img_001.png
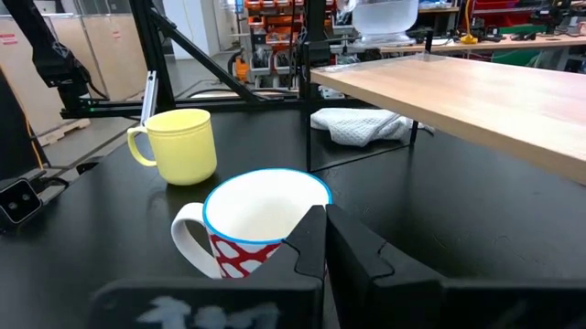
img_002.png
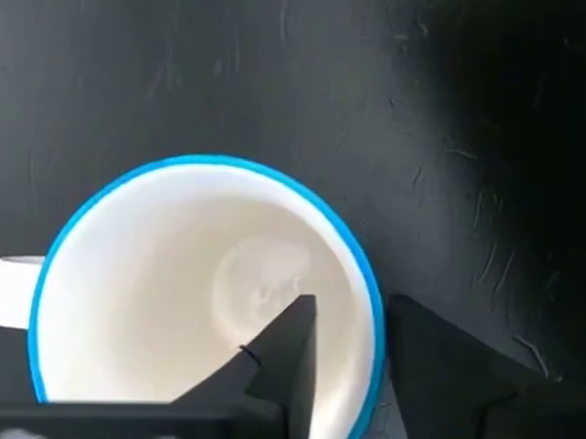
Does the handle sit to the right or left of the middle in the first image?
left
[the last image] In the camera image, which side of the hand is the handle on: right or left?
left
